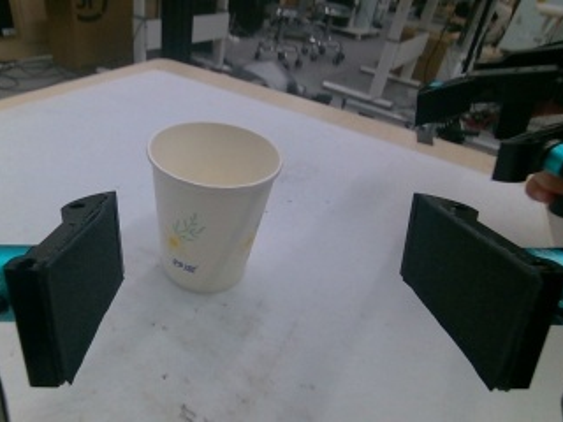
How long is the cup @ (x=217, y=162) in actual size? approx. 0.10 meters
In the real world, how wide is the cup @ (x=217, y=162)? approx. 0.05 meters
